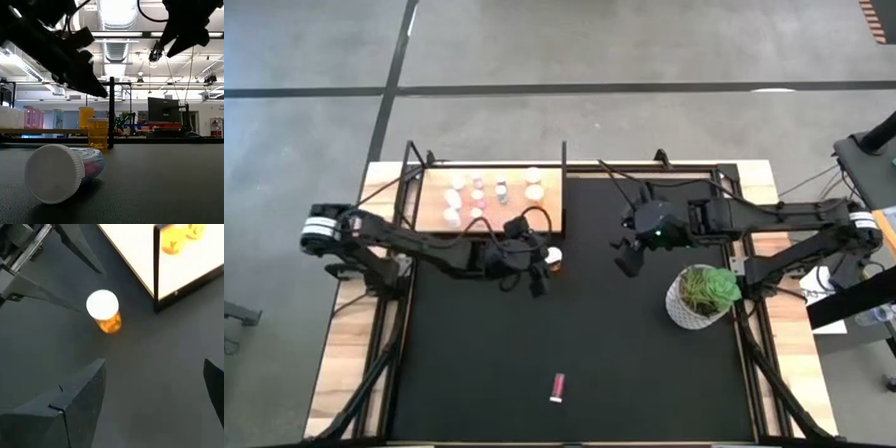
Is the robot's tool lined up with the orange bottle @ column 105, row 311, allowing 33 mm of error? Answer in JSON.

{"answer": false}

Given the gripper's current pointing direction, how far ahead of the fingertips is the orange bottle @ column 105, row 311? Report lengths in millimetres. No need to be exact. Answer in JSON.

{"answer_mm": 186}

